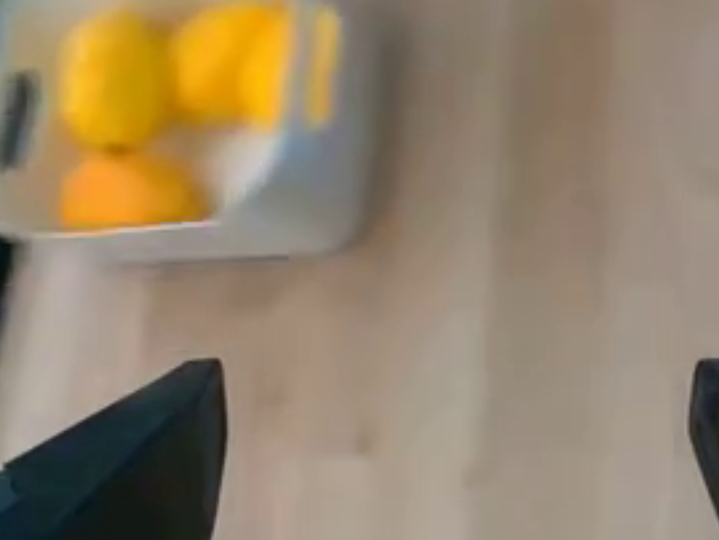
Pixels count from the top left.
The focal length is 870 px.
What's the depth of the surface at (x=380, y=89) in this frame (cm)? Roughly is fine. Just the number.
41

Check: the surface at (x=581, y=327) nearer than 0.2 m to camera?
No

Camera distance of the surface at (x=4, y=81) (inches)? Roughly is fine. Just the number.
18

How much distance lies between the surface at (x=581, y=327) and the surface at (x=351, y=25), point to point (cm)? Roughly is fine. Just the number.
17

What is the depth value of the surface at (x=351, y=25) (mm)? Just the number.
388

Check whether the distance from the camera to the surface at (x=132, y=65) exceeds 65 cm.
No

